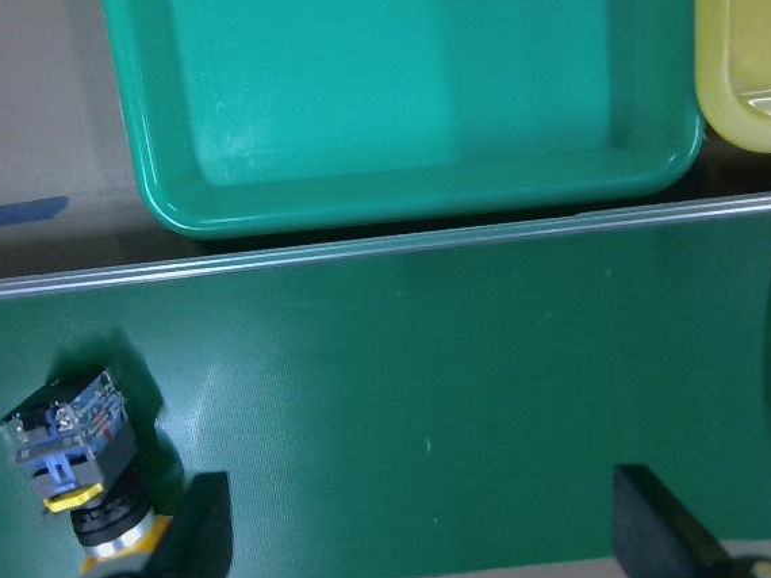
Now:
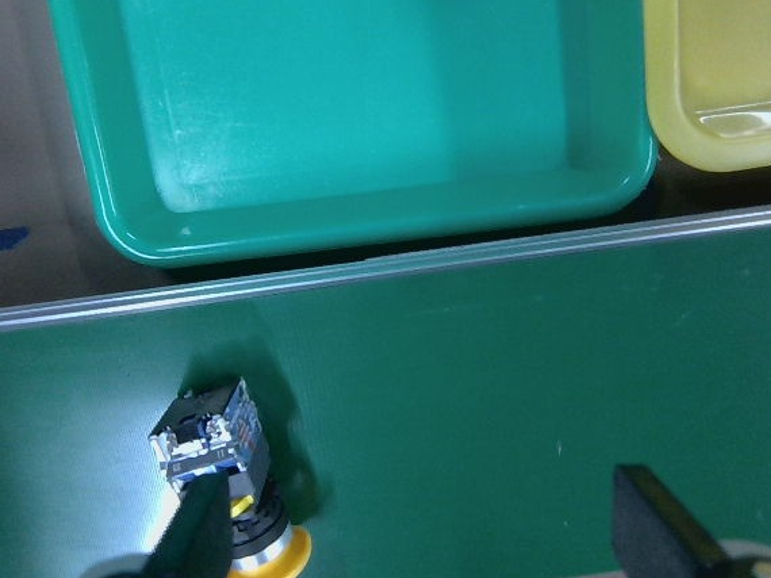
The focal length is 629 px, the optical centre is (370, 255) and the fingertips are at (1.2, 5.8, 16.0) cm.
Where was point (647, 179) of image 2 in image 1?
[692, 159]
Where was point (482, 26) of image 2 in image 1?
[526, 3]
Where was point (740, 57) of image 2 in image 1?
out of view
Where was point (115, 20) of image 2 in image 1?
out of view
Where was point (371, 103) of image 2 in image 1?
[413, 80]
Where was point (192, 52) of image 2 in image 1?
[236, 23]
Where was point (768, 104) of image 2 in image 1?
out of view
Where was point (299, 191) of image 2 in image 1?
[338, 166]
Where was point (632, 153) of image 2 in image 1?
[678, 133]
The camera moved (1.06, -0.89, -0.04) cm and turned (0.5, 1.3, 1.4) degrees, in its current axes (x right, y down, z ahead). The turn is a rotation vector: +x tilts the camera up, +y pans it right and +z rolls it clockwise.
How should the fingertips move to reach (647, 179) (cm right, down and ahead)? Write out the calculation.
Same point in image 1: (692, 159)
Lens distortion: small
Without the rotation = (692, 159) rotated by (-0.5, -1.3, -1.4) degrees = (671, 158)
Disparity in x = 671 - 647 = 24 px
Pixels from centre = 671 - 370 = 301 px
Depth = (focal length · move right - pixels from centre · move ahead) / disparity = (629 · 1.06 - 301 · (-0.04)) / 24 = (666.74 - (-12.04)) / 24 = 678.78 / 24 = 28.3 cm
Right of the camera = (x - centre x) · depth / focal length = (647 - 370) · 28.3 / 629 = 12.5 cm
Down from the camera = (y - centre y) · depth / focal length = (179 - 255) · 28.3 / 629 = -3.4 cm
Offset = (right, down, depth) - fingertips = (12.5, -3.4, 28.3) - (1.2, 5.8, 16.0) = (11.3, -9.2, 12.3) cm
If I closed now, would that point be between the fingertips? no
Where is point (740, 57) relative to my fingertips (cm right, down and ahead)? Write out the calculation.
Same point in image 1: out of view, so can't triangulate
Depth by eye ≈ 28.7 cm
Right of the camera = (x - centre x) · depth / focal length = (740 - 370) · 28.7 / 629 = 16.9 cm
Down from the camera = (y - centre y) · depth / focal length = (57 - 255) · 28.7 / 629 = -9.0 cm
Offset = (right, down, depth) - fingertips = (16.9, -9.0, 28.7) - (1.2, 5.8, 16.0) = (15.7, -14.8, 12.7) cm
If I closed now, would that point be between the fingertips? no
